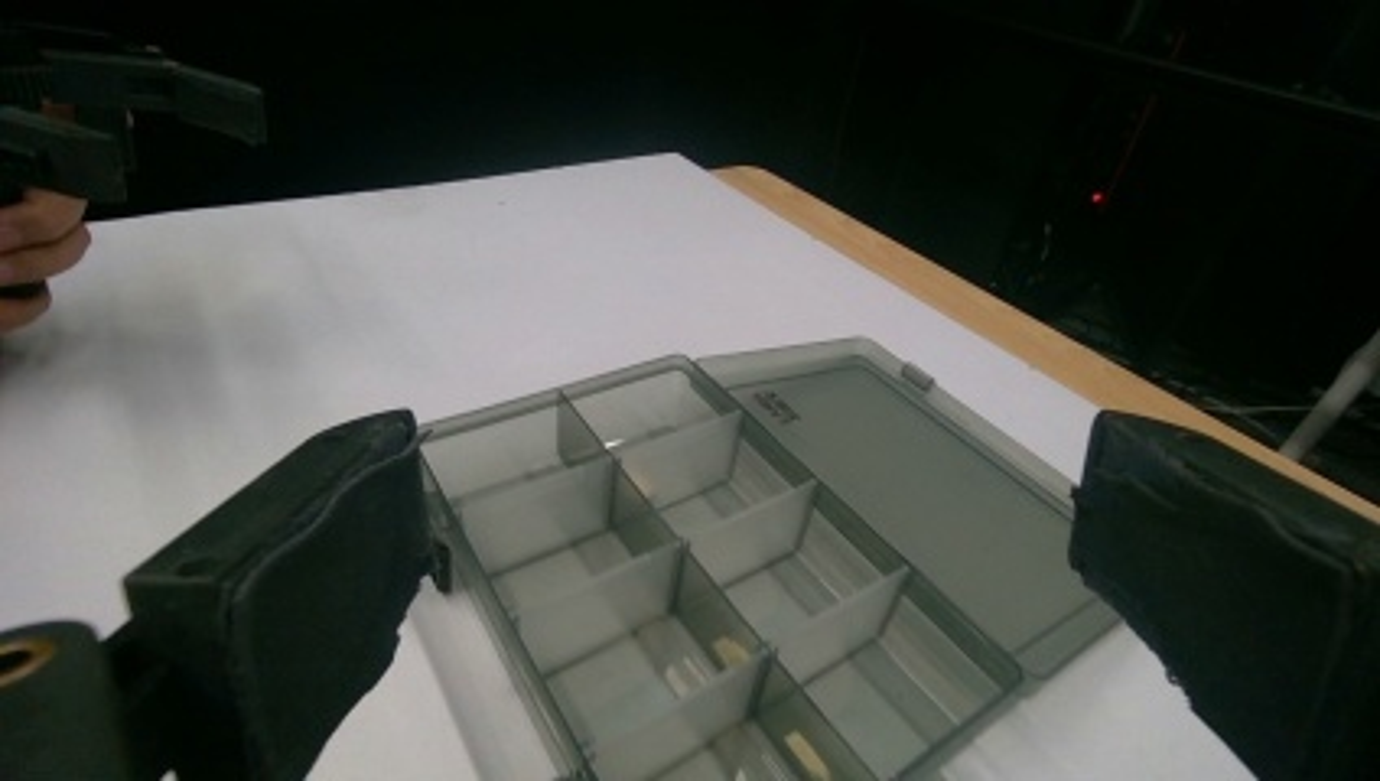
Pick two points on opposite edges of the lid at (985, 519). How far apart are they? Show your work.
Actual size ~ 19.7 cm
Endpoints: (800, 347), (1105, 630)
Size in the image = sqrt((1105 - 800)**2 + (630 - 347)**2) = 416 px
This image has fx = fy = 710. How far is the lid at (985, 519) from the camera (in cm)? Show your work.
Distance from the camera = focal length * actual size / size in the image = 710 * 19.7 / 416 = 33.6 cm
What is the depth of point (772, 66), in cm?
121.8
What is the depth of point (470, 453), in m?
0.292
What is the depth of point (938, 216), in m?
1.572
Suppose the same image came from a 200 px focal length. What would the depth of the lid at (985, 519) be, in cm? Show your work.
Distance from the camera = focal length * actual size / size in the image = 200 * 19.7 / 416 = 9.5 cm
